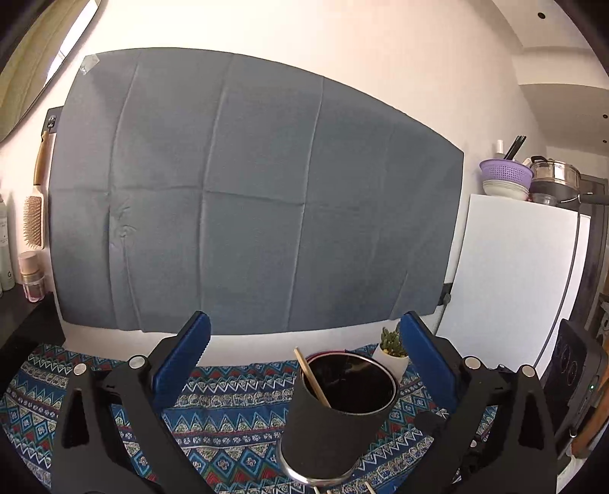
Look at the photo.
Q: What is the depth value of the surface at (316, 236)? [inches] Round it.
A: 20 in
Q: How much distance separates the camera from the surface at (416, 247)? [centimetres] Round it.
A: 64 cm
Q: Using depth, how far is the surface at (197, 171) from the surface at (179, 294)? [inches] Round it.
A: 10 in
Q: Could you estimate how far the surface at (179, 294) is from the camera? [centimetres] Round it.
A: 42 cm
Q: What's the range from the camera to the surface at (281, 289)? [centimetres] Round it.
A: 50 cm
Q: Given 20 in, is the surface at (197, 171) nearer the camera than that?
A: yes
